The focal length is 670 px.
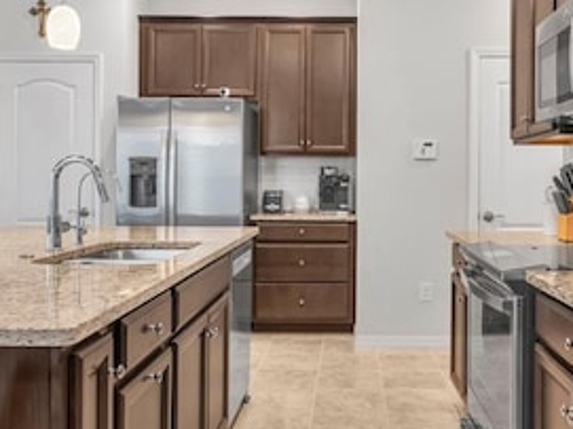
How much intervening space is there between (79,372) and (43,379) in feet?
0.21

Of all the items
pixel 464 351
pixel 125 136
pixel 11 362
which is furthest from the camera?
pixel 125 136

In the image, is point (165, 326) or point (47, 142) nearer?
point (165, 326)

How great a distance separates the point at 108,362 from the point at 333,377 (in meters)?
2.75

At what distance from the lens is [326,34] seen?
5.44 m

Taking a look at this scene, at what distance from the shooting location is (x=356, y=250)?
494cm

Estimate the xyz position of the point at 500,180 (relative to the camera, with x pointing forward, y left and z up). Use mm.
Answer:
(4602, -1518, 242)

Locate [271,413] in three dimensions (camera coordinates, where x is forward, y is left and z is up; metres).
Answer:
(3.48, 0.06, -1.00)

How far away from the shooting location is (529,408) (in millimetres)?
1975

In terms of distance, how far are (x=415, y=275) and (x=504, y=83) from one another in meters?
1.50

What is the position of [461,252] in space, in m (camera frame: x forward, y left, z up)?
(3.01, -0.81, -0.17)

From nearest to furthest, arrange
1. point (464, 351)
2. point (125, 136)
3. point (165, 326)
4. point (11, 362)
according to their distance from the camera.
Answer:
point (11, 362)
point (165, 326)
point (464, 351)
point (125, 136)

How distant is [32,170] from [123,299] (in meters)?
4.18

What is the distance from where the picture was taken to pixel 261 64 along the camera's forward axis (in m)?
5.52

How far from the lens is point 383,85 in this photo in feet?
15.2

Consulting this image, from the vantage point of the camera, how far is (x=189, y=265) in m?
2.13

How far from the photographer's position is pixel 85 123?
5.30 m

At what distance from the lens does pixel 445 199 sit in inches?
183

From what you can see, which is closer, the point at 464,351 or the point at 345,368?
the point at 464,351

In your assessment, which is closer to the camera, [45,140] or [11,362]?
[11,362]

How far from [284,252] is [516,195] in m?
1.79

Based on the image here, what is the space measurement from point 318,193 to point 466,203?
1.48 m

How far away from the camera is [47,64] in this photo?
5.27 metres
